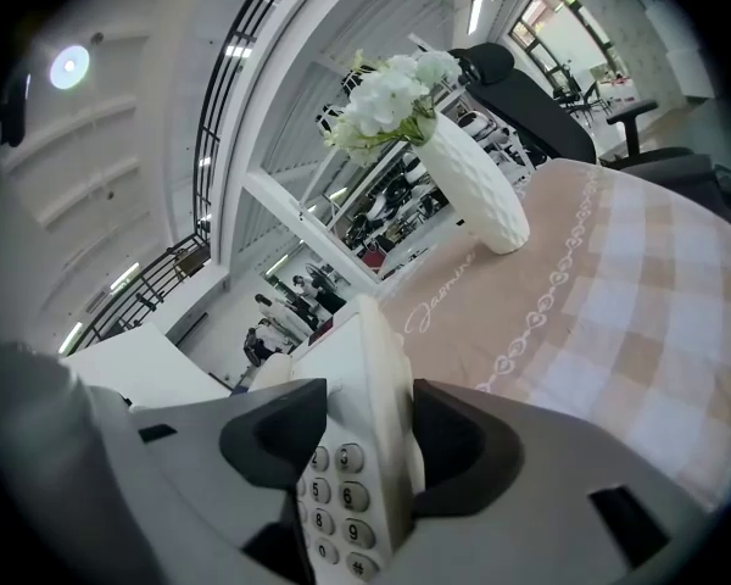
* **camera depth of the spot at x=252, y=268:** 15 feet
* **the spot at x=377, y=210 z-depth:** 6 feet
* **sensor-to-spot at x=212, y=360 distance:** 11 feet
